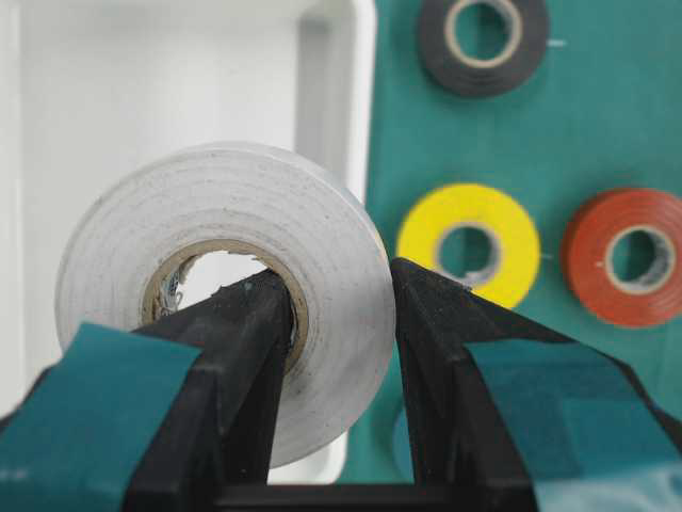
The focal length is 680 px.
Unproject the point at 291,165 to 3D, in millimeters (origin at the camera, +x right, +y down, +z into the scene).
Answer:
(-8, -17, 136)

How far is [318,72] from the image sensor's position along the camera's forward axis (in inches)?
14.72

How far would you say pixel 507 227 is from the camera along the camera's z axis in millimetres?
360

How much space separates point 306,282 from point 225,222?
0.069ft

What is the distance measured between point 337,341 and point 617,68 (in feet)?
0.95

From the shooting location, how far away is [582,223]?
1.176 feet

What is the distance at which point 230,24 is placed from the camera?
373 millimetres

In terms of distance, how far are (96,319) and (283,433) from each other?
0.05m

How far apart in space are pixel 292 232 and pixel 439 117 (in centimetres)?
25.1

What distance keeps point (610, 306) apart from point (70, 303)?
30.1 cm

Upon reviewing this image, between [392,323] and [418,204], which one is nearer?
[392,323]

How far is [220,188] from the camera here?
0.14 metres

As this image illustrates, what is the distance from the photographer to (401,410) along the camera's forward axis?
0.40m

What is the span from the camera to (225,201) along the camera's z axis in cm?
13.8

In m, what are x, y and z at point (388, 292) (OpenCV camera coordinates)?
(0.012, 0.009, 0.144)

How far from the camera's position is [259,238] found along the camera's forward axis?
140mm

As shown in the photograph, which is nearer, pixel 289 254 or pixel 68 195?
pixel 289 254

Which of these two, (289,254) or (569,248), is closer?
(289,254)

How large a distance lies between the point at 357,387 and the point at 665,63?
302mm

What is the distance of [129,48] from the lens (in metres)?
0.38

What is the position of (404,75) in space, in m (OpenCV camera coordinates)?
(0.040, -0.096, 0.367)
